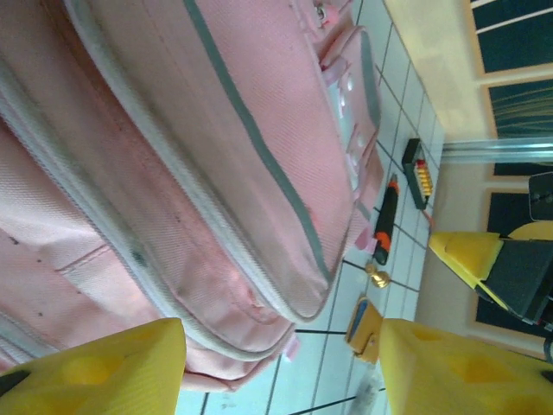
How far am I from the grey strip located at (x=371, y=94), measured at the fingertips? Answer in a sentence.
The Euclidean distance from the gripper fingertips to the grey strip located at (x=371, y=94) is 33.0 cm.

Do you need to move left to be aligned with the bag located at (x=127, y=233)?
Yep.

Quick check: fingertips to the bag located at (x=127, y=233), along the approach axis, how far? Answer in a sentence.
Along the gripper's pointing direction, the bag located at (x=127, y=233) lies ahead of the fingertips by 3.0 cm.

